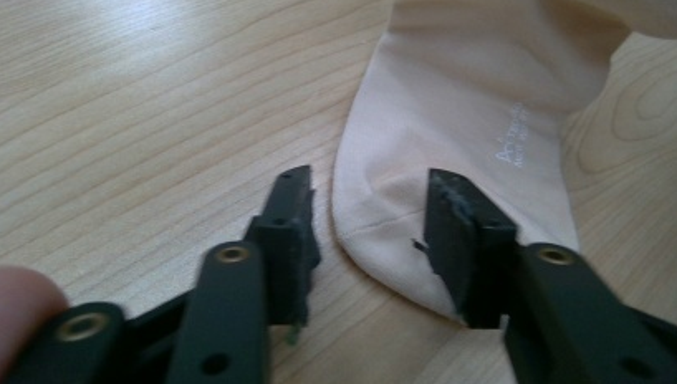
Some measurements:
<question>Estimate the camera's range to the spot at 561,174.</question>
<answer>13.1 cm</answer>
